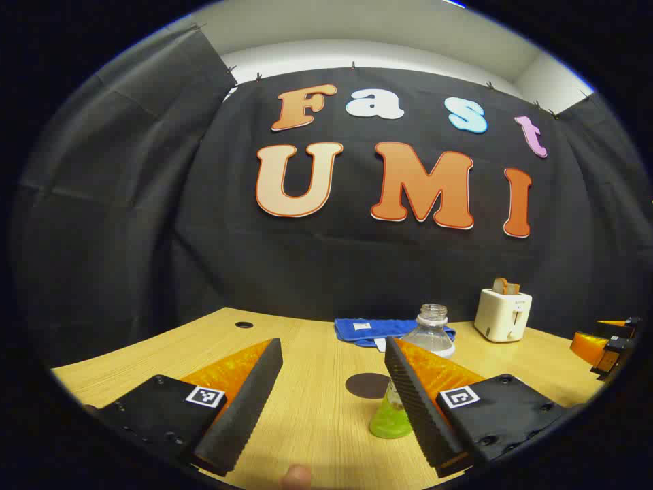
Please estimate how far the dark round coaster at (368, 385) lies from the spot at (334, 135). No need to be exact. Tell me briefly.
About 0.87 meters.
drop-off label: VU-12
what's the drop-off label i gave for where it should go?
VU-12
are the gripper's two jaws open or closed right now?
the jaws are open, with a gap between them.
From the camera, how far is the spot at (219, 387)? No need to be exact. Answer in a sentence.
I'd estimate 0.07 meters.
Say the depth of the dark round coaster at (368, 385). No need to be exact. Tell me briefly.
0.32 meters, roughly.
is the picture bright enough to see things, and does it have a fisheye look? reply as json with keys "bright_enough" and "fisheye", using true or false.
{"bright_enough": true, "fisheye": true}
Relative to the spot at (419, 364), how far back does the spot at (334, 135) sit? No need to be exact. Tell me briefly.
Close to 0.63 meters.
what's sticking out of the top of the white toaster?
slices of toast
